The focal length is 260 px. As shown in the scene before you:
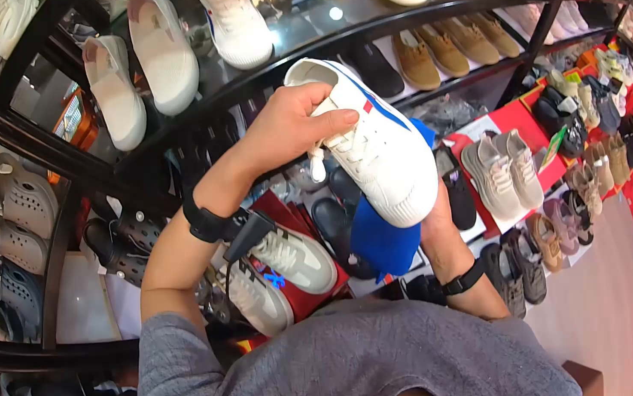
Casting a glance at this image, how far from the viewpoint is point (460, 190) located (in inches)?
22.91

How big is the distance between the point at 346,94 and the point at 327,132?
0.05m

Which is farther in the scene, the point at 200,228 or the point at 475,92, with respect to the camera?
the point at 475,92

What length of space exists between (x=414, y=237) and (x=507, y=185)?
44.8 centimetres

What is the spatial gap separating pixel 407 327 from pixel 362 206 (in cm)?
15.2

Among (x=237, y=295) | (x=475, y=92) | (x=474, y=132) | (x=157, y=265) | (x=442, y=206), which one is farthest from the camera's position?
(x=475, y=92)

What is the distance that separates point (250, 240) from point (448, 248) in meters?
0.24

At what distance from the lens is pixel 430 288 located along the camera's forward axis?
321 mm

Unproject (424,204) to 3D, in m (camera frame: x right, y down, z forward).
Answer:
(0.112, 0.007, 0.258)

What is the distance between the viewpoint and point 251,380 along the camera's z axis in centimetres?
18.3

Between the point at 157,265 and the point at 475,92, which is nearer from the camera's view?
the point at 157,265

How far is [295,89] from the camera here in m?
0.24

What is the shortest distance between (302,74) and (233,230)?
0.736 feet

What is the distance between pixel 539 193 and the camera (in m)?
0.53

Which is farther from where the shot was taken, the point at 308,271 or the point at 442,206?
the point at 308,271

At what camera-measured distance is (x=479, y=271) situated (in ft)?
0.99

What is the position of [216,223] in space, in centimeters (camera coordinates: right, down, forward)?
(-10.6, 2.7, 26.7)

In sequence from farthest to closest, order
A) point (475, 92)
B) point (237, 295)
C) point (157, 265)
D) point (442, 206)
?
point (475, 92)
point (237, 295)
point (442, 206)
point (157, 265)

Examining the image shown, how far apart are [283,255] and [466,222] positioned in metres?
0.47

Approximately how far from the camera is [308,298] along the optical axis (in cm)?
56.7

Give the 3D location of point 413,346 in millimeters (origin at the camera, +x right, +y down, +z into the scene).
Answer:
(93, 144, 214)

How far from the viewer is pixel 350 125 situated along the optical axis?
245 millimetres

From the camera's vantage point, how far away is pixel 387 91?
2.000ft
